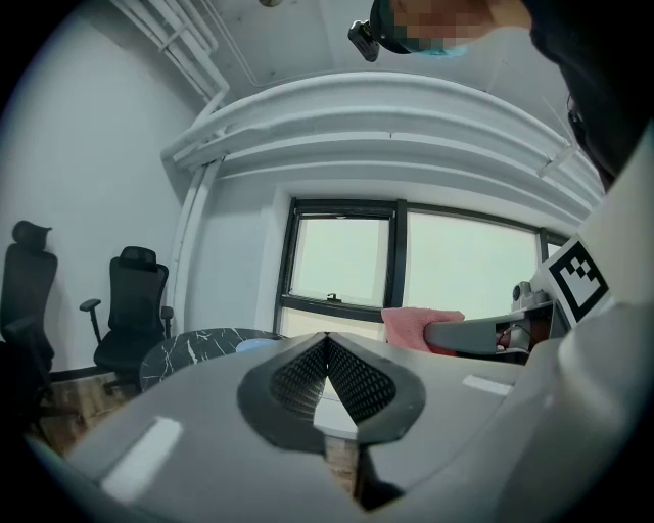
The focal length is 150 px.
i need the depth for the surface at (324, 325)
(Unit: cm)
118.9 cm
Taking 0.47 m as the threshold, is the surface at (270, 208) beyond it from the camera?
yes
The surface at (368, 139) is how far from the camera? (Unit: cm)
82.6 cm
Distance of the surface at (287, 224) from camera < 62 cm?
no
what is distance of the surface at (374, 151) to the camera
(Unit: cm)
91.7 cm
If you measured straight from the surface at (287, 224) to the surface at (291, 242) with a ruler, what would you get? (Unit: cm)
16.3 cm
